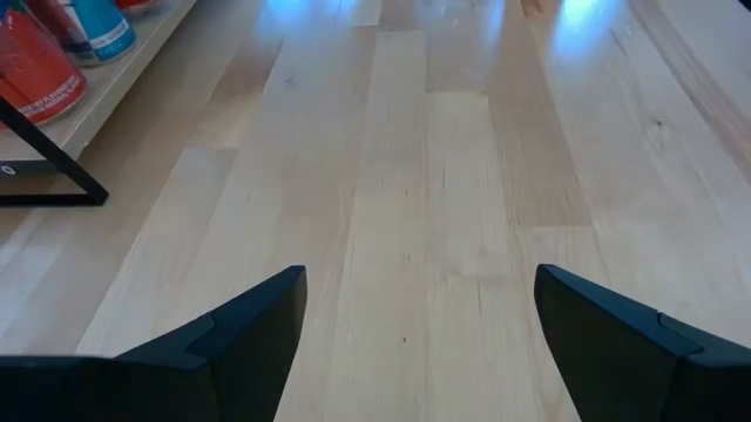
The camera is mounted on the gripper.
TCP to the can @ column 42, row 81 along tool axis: 5.9in
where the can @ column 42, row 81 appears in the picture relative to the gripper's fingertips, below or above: above
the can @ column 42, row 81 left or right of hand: left
